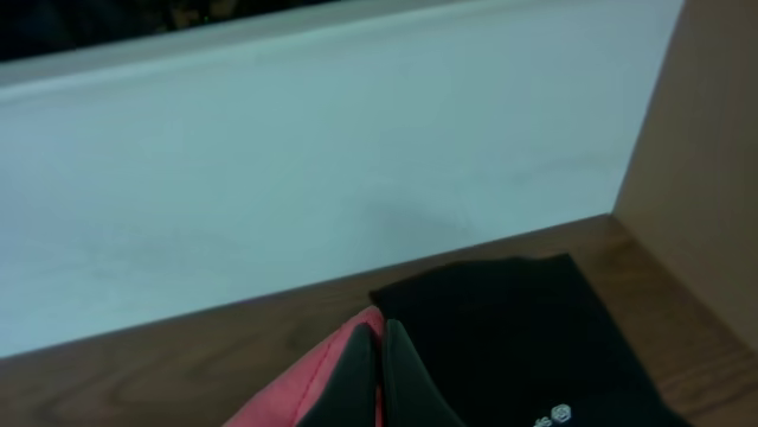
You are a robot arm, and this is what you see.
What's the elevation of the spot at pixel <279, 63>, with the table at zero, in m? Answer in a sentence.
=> Its height is 0.342 m.
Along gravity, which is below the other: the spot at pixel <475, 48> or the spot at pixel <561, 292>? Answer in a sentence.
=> The spot at pixel <561, 292> is lower.
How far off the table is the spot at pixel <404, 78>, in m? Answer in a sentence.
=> Its height is 0.301 m.
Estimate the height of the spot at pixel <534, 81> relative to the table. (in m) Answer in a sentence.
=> It's 0.265 m up.
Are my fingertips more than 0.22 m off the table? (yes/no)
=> Yes
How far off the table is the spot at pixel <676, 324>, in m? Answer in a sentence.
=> Its height is 0.000 m.
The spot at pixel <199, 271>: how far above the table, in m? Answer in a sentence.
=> It's 0.086 m up.
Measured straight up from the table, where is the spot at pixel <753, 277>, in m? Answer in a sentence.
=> It's 0.085 m up.
